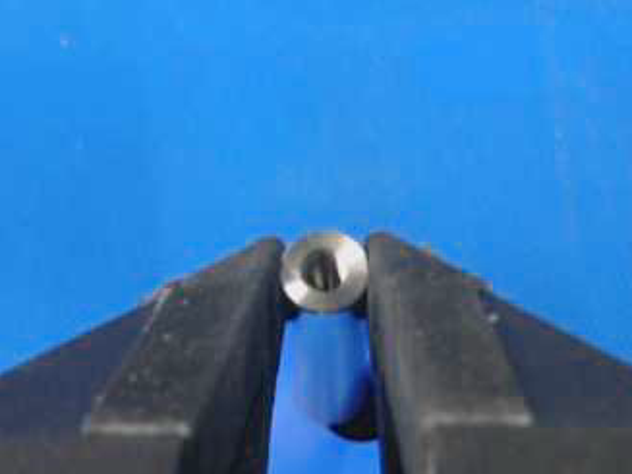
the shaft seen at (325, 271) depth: 16 cm
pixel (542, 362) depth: 10 cm
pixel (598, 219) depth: 26 cm
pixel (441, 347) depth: 10 cm
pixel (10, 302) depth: 26 cm
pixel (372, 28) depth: 28 cm
